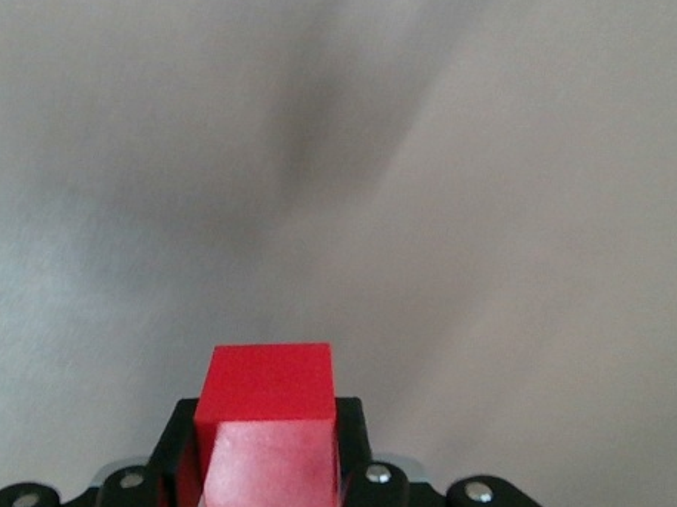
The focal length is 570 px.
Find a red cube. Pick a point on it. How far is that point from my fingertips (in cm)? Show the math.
Where the fingertips would meet: at (268, 428), depth ≈ 16.4 cm
Red cube: at (265, 417), depth ≈ 14.0 cm
Forward = object depth - fingertip depth = 14.0 - 16.4 = -2.4 cm
Right of the fingertips ≈ 0.1 cm
Down from the fingertips ≈ -1.1 cm
Distance = √(forward² + right² + down²) = √((-2.4)² + 0.1² + (-1.1)²) = 2.6 cm
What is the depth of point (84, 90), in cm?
19.8
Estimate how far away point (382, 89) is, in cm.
21.5
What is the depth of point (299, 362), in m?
0.161
